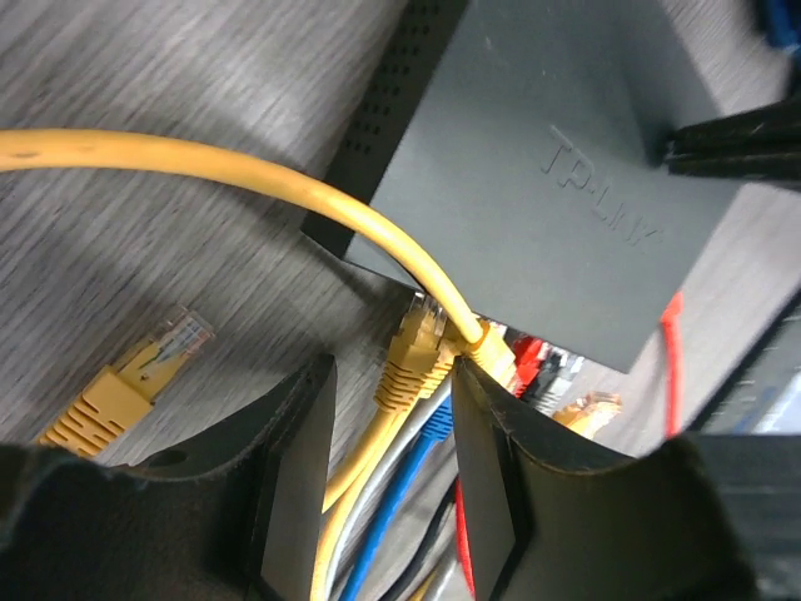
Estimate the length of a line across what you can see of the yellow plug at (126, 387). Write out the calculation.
Actual size ≈ 1.3 cm
Edges: (106, 367), (150, 410)
Apparent size = √((150 − 106)² + (410 − 367)²) = 62 px
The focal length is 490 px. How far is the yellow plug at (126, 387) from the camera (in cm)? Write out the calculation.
Depth = focal length × actual size ÷ apparent size = 490 × 1.3 ÷ 62 = 10.3 cm
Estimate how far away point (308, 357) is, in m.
0.149
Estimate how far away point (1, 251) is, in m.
0.097
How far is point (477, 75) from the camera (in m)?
0.112
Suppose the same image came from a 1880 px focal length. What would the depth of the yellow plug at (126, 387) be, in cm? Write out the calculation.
Depth = focal length × actual size ÷ apparent size = 1880 × 1.3 ÷ 62 = 39.4 cm
